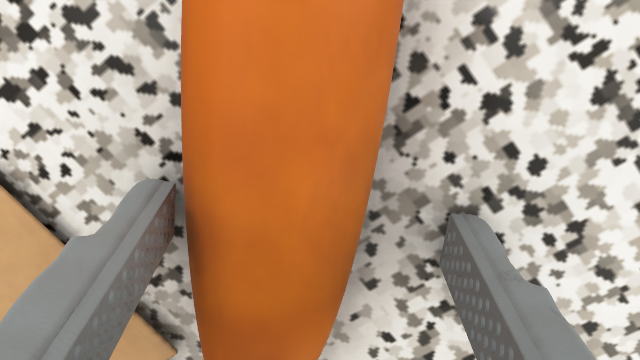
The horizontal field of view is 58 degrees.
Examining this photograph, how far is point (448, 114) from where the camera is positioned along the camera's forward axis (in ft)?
0.51

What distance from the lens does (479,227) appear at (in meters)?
0.16

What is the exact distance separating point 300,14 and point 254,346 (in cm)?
9.3

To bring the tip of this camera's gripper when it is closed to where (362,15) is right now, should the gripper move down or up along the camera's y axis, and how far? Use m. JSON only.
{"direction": "up", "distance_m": 0.044}

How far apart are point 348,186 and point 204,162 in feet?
0.11

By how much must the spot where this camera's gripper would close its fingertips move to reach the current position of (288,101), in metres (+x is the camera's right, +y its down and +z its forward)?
(-0.004, -0.029, -0.048)

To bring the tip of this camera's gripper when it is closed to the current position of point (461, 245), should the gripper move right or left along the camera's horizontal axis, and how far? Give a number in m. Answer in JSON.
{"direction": "right", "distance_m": 0.040}

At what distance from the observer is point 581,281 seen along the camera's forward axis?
0.17 m

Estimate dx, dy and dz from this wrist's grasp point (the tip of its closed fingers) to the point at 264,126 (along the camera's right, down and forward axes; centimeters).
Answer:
(-0.9, -2.4, -4.3)

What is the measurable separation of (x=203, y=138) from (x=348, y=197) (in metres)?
0.04

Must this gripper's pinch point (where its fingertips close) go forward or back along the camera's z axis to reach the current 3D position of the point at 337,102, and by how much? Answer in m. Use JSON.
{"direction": "back", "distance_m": 0.050}

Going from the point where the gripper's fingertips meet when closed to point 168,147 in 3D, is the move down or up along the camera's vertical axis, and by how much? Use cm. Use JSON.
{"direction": "up", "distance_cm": 2.2}

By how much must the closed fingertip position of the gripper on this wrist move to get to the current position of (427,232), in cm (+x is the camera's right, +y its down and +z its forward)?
(3.4, 0.3, 0.3)

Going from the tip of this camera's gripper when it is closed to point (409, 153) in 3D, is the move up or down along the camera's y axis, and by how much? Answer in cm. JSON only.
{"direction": "up", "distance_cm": 2.0}

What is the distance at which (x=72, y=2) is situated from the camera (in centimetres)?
15.1

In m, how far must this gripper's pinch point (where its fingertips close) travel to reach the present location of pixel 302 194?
0.04

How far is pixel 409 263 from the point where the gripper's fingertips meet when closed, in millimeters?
33

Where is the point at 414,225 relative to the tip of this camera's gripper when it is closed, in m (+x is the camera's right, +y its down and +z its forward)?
(0.030, 0.001, 0.002)

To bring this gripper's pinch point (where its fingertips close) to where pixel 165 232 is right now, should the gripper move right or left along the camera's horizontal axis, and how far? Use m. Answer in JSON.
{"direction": "left", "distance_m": 0.039}

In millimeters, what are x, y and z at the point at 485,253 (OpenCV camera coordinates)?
(41, 18, 144)
